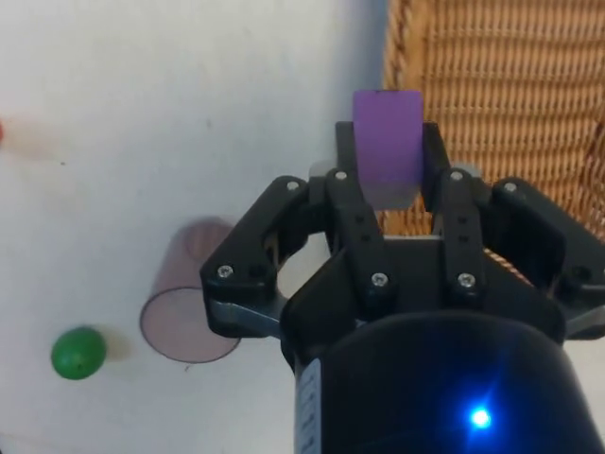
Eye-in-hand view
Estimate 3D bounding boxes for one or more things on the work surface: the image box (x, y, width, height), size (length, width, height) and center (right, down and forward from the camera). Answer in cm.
1. green ball: [51, 327, 56, 53], [4.1, 2.8, 3.9], [-19.2, 10.7, 50.3] cm

